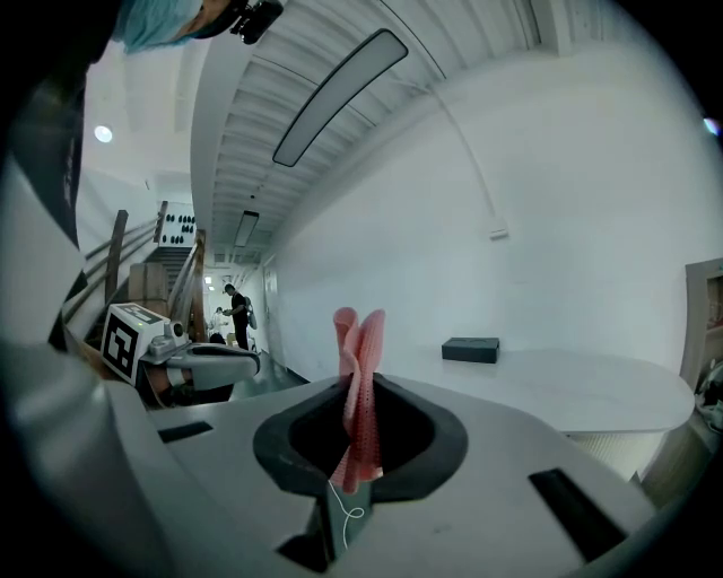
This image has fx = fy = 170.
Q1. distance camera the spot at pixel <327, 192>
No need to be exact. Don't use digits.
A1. One hundred sixty-eight centimetres

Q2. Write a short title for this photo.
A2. Gripper holding a pink cloth

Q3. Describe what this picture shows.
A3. A fisheye view from a gripper holding a folded pink cloth in a white-walled room, with a dark box on a white table, a staircase and a person standing in the background.

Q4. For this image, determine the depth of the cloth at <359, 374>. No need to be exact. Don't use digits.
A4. Ten centimetres

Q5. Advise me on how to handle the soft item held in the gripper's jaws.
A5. Keep a steady grip on the pink cloth and lower it gently onto a clear surface before opening the jaws.

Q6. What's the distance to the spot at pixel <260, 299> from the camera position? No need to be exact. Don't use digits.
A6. Three hundred seventy-eight centimetres

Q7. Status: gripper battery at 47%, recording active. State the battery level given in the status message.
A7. 47%

